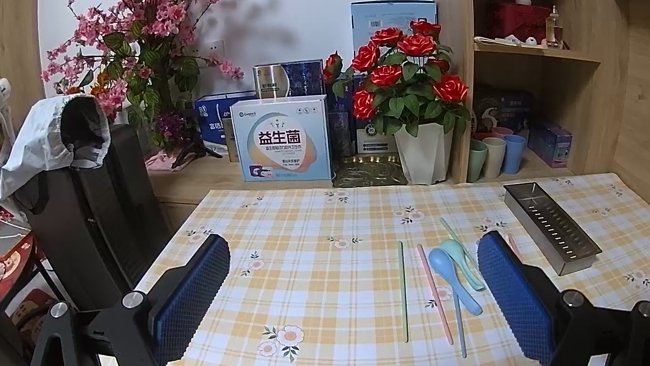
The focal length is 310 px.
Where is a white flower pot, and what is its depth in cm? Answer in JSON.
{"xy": [424, 153], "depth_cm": 75.8}
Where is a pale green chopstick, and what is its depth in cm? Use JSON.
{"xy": [399, 241], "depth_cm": 56.2}
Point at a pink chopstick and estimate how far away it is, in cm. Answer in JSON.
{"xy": [421, 252], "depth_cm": 52.2}
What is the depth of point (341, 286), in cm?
46.4
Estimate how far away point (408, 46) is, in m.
0.60
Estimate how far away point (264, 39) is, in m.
1.03
